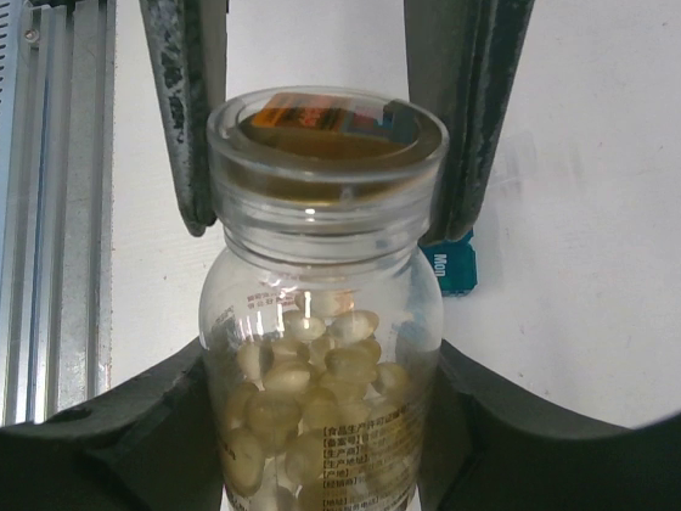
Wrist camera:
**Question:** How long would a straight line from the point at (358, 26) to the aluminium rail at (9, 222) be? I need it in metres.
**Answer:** 0.300 metres

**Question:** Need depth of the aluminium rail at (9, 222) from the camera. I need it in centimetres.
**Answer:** 34.8 centimetres

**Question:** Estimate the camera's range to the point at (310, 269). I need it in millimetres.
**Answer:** 80 millimetres

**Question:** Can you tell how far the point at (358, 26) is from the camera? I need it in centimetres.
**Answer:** 35.5 centimetres

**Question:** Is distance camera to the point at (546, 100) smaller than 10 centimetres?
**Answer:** No

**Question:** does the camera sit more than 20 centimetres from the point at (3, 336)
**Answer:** Yes

